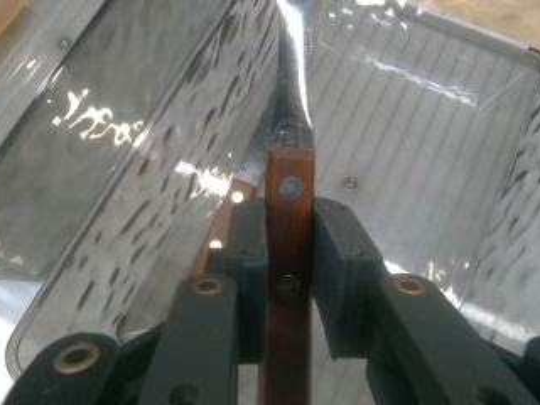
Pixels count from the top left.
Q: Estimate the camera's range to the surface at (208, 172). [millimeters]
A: about 200 millimeters
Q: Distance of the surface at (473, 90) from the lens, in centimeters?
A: about 21.6 centimeters
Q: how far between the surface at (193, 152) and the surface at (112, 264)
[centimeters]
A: about 6.2 centimeters
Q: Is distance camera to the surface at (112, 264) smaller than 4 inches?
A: no
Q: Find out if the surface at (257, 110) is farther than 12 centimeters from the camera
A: yes
